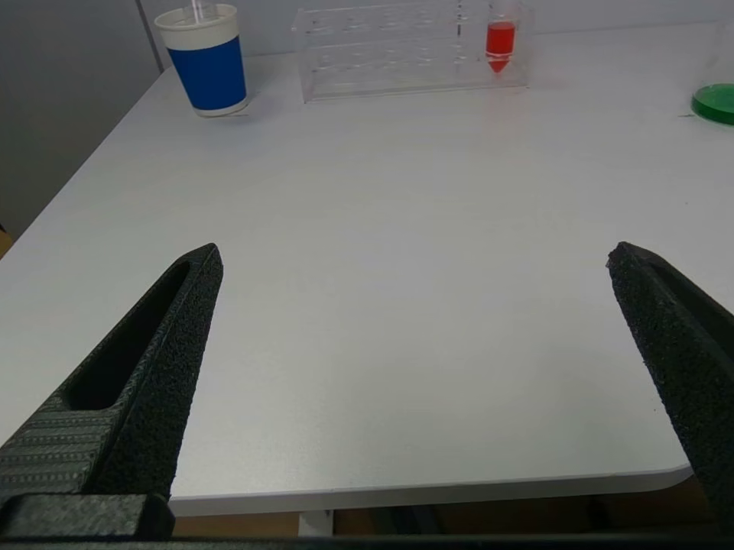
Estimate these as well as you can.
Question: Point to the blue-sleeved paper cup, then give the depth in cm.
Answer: (206, 58), 47.8 centimetres

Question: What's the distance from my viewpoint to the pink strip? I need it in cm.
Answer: No pink strip in view.

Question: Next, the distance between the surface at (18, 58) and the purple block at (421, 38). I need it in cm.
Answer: Not in view.

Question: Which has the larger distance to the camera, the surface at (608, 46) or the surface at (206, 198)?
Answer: The surface at (608, 46).

